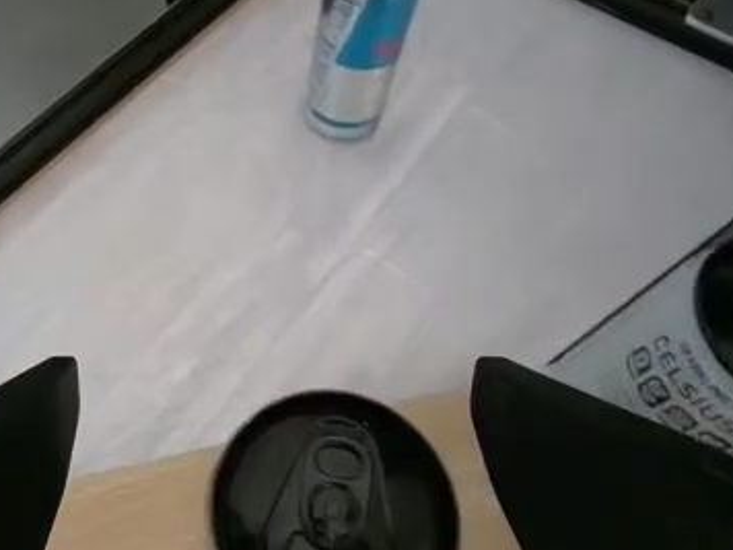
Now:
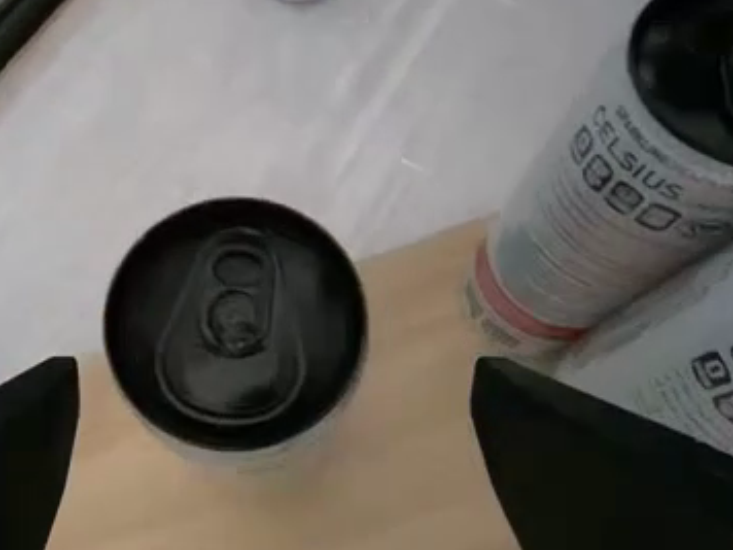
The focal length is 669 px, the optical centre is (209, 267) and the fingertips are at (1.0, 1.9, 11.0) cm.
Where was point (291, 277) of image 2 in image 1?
[387, 475]
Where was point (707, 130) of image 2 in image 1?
out of view
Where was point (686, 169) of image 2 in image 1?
out of view
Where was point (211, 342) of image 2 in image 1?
[309, 533]
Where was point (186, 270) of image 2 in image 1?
[290, 458]
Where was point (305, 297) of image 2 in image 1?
[400, 498]
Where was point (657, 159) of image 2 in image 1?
[718, 397]
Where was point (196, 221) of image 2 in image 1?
[297, 404]
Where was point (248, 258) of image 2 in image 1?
[348, 451]
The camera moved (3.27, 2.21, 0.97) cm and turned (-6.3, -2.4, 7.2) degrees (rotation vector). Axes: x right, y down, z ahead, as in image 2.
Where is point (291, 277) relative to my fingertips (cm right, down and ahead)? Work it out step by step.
In image 1: (387, 475)
Lens distortion: small
Corrected for the turn = (387, 475) rotated by (6.3, 2.4, -7.2) degrees = (432, 374)
Parallax in x = 432 - 291 = 141 px
Pixels from centre = 432 - 209 = 223 px
Depth = (focal length * move right - pixels from centre * move ahead) / parallax = (669 * 3.27 - 223 * 0.97) / 141 = (2187.63 - 216.31) / 141 = 1971.32 / 141 = 14.0 cm
Right of the camera = (x - centre x) * depth / focal length = (291 - 209) * 14.0 / 669 = 1.7 cm
Down from the camera = (y - centre y) * depth / focal length = (277 - 267) * 14.0 / 669 = 0.2 cm
Offset = (right, down, depth) - fingertips = (1.7, 0.2, 14.0) - (1.0, 1.9, 11.0) = (0.7, -1.7, 3.0) cm
Between the fingers? no
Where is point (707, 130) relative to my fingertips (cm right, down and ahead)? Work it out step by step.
In image 1: out of view, so can't triangulate
Estimated depth ≈ 14.4 cm
Right of the camera ≈ 10.9 cm
Down from the camera ≈ -3.0 cm
Offset = (right, down, depth) - fingertips = (10.9, -3.0, 14.4) - (1.0, 1.9, 11.0) = (9.9, -4.9, 3.4) cm
Between the fingers? no
